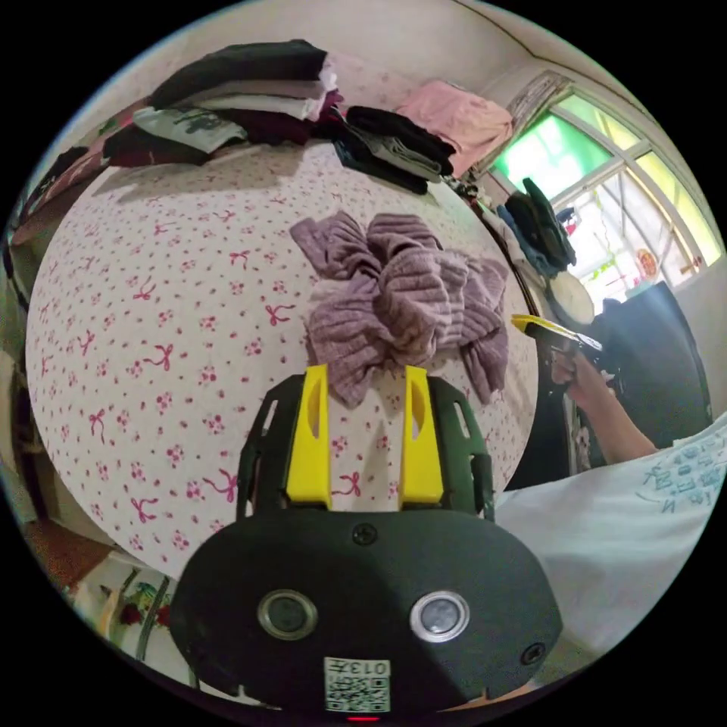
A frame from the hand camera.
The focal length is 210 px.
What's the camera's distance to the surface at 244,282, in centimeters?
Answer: It's about 21.1 centimeters away.
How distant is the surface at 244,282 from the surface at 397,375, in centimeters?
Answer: Estimated: 21.4 centimeters.
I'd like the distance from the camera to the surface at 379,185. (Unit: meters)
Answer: Its depth is about 0.428 meters.
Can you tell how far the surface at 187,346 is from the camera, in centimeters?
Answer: Maybe 16.6 centimeters.
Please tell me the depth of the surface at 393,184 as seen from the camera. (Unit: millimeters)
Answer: Somewhere near 467 millimeters.
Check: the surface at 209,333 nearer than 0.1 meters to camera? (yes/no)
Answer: No
